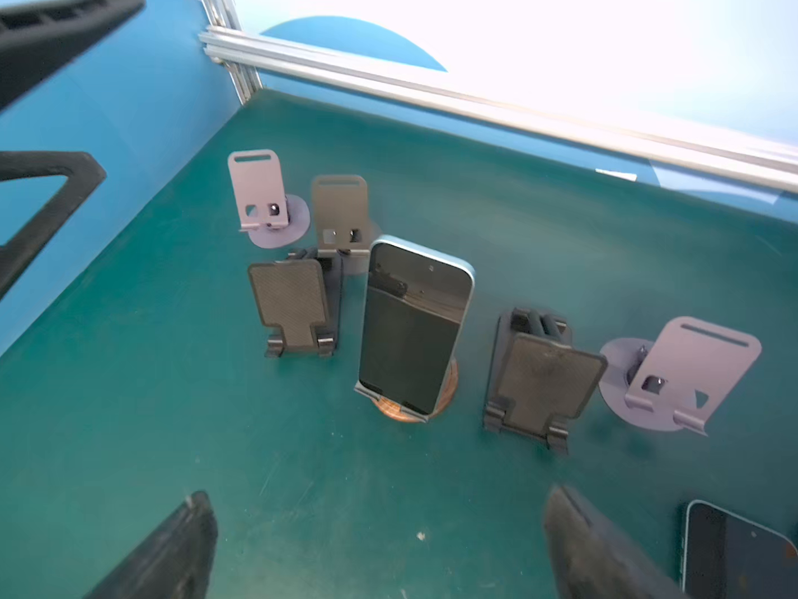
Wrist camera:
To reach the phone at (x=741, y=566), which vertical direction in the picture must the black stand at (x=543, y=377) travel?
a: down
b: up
a
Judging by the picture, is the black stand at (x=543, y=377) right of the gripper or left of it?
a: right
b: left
a
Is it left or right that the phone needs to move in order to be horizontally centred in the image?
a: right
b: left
b
